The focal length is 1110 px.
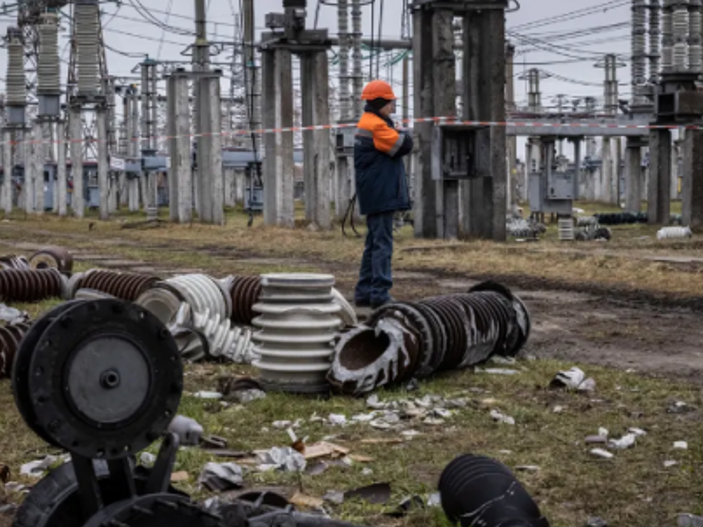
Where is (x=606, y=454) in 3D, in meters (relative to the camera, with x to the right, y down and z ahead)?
(1.21, 0.91, 5.40)

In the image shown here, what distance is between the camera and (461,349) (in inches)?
297

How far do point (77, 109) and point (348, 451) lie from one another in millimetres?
34999

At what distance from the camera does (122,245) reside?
2323 centimetres

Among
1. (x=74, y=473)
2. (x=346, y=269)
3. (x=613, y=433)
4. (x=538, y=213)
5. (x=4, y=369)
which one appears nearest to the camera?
(x=74, y=473)

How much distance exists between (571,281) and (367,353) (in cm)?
711

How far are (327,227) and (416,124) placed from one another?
5306 millimetres

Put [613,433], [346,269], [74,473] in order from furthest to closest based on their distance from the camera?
[346,269] → [613,433] → [74,473]

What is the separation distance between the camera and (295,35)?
985 inches

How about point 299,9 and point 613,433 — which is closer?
point 613,433

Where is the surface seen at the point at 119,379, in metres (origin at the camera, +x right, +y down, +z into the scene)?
(-0.59, 0.30, 2.82)

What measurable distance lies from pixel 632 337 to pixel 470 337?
2.27m

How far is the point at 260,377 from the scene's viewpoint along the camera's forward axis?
7.15 m

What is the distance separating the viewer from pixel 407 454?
5391 mm

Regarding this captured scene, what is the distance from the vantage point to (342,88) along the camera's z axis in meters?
39.3

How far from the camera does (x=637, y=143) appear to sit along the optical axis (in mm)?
37964

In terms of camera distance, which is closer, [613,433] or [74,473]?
[74,473]

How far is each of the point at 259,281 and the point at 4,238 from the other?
19.4 metres

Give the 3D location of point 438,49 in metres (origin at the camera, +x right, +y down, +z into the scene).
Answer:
(1.61, -3.94, 20.56)

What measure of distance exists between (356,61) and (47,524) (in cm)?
3646

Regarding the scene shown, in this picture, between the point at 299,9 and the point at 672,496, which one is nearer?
the point at 672,496

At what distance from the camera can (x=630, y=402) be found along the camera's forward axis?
6.62 metres

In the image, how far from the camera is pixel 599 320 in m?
10.4
